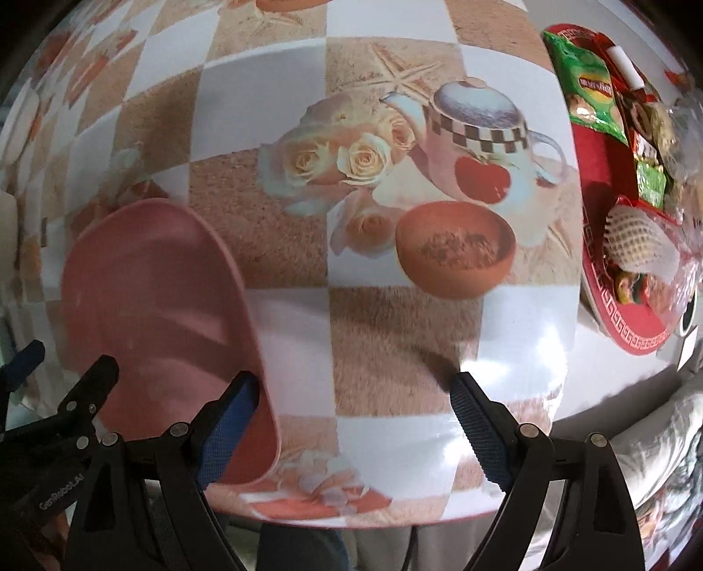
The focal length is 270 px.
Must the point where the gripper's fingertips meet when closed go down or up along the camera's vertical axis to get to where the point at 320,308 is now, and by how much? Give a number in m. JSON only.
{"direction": "up", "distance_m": 0.032}

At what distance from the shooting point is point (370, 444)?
0.420 feet

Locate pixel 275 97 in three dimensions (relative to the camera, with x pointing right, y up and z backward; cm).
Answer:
(-3.6, 9.4, -9.6)

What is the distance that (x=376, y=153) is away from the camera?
102 mm

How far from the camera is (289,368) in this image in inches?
4.80

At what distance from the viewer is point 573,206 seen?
0.098 metres

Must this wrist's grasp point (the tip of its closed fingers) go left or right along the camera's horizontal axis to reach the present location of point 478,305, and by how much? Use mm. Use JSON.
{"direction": "right", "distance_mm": 55}

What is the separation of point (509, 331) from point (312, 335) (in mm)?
93

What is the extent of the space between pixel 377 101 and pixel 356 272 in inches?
3.10

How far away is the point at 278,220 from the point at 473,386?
10.6cm

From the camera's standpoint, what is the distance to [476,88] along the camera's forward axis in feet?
0.296

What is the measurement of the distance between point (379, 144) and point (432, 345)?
0.299 feet

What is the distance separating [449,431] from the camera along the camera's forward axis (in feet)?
0.411

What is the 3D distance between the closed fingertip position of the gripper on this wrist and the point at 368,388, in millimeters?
11

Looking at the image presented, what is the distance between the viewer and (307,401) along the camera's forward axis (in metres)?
0.125

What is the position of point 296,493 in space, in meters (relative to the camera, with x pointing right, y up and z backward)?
(-0.035, -0.123, -0.136)

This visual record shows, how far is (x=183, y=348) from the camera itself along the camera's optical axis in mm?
120

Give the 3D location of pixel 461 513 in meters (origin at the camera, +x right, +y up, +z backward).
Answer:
(0.080, -0.158, -0.139)

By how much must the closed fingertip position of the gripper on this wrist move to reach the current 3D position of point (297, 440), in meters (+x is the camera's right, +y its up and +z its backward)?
(-0.031, -0.040, 0.000)

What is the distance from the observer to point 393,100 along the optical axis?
0.096 metres

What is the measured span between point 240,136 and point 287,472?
182mm

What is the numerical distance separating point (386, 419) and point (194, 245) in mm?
125
